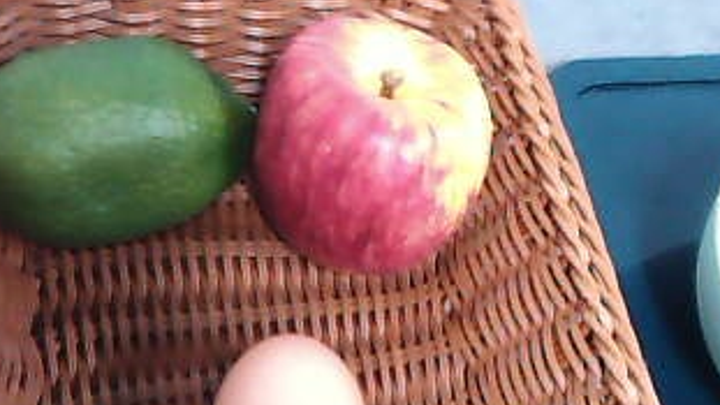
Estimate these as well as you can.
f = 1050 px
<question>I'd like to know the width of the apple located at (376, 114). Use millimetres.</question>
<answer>68 millimetres</answer>
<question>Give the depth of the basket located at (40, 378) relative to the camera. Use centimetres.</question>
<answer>30.6 centimetres</answer>
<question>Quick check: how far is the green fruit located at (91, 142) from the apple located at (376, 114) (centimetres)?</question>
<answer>7.8 centimetres</answer>
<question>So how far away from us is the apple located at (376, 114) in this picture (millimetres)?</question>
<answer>295 millimetres</answer>
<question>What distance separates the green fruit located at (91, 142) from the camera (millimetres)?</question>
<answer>287 millimetres</answer>
